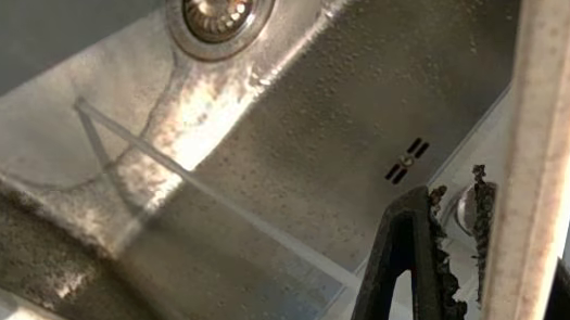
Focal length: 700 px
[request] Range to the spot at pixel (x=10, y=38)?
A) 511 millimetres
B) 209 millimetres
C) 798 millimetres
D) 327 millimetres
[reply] A
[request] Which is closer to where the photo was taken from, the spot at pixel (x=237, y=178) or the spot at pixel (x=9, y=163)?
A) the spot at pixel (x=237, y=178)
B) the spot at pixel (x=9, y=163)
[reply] B
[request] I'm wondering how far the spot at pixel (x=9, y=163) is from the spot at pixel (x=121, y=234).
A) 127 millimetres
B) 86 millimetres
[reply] A
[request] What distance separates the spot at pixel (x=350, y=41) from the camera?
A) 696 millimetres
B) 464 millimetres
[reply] A
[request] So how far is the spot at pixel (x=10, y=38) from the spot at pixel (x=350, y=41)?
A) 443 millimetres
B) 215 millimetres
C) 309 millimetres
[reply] C
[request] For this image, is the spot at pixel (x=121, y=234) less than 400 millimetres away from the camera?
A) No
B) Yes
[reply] A
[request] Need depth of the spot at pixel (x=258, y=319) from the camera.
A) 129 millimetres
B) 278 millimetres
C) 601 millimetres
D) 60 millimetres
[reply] C
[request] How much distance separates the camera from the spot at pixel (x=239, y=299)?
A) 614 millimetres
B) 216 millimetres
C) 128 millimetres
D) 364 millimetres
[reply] A
